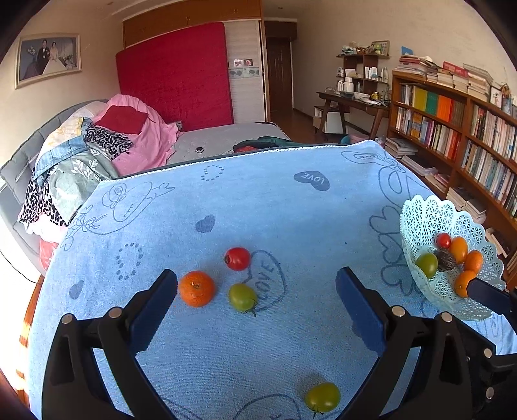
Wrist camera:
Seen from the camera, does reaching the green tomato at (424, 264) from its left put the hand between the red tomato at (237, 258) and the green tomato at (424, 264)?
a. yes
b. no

a

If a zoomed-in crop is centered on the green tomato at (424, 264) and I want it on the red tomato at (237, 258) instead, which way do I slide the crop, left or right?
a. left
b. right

a

